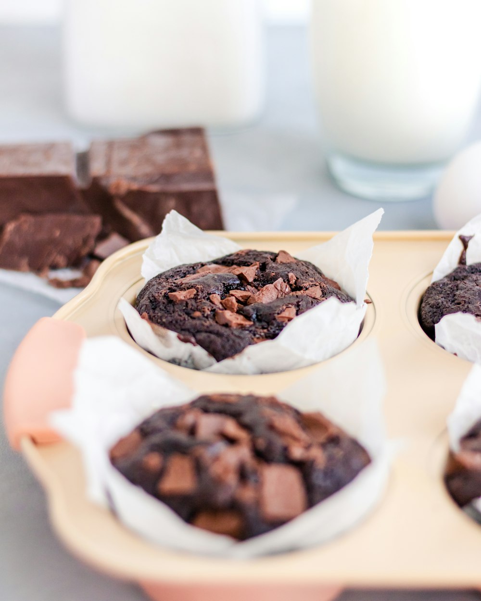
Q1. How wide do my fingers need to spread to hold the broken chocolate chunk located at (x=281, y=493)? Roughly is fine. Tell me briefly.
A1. Roughly 0.01 metres.

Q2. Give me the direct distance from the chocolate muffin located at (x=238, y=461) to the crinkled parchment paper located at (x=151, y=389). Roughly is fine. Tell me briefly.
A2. Around 0.05 metres, point to point.

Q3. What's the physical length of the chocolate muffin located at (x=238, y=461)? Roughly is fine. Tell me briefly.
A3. Best guess, 0.07 metres.

